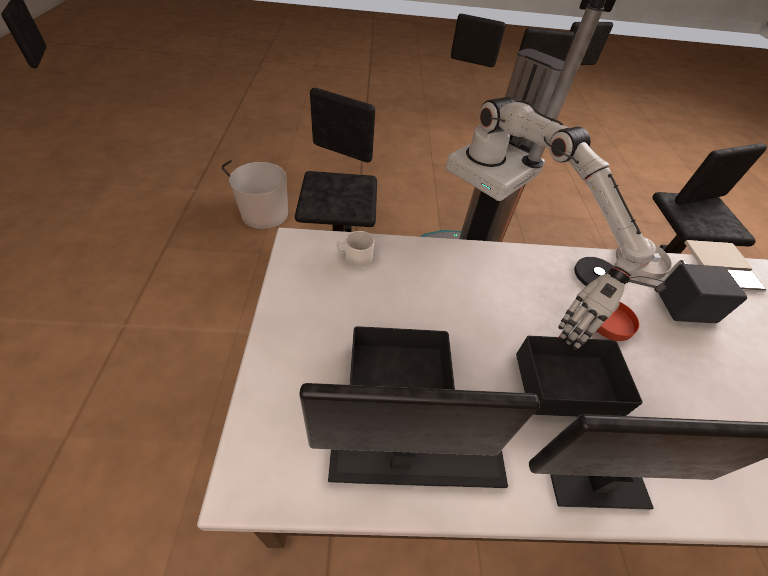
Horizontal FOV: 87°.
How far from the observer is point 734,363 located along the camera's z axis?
141.4 centimetres

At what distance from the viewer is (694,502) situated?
3.617 feet

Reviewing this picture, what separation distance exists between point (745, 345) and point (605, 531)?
959 millimetres

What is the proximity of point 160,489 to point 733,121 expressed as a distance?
6132 millimetres

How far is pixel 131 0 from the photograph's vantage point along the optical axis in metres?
5.433

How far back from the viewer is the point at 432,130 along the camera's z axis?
3794 mm

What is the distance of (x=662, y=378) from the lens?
1352 mm

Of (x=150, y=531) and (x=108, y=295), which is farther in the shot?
(x=108, y=295)

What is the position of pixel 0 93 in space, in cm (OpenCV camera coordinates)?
(-344.7, -174.8, 362.1)

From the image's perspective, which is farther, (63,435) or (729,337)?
(63,435)

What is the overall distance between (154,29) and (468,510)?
607.8 cm

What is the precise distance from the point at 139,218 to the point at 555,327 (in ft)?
8.752

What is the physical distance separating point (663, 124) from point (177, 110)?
4.868 m

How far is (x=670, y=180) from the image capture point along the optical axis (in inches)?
139.72

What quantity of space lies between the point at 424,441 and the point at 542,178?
305.1cm

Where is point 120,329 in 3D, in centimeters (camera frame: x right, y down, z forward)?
(-141.0, 22.2, 215.6)

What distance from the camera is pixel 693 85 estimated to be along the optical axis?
5.026m

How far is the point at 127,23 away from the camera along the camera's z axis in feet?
16.086

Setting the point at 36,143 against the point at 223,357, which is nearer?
the point at 223,357

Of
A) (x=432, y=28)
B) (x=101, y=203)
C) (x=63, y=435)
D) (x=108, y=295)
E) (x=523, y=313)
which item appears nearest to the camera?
(x=523, y=313)

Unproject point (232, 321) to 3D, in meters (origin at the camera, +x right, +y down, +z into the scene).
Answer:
(-0.844, 0.187, 2.244)

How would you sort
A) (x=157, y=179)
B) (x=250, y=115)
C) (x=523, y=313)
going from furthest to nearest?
1. (x=250, y=115)
2. (x=157, y=179)
3. (x=523, y=313)

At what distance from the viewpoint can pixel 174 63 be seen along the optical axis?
168.93 inches
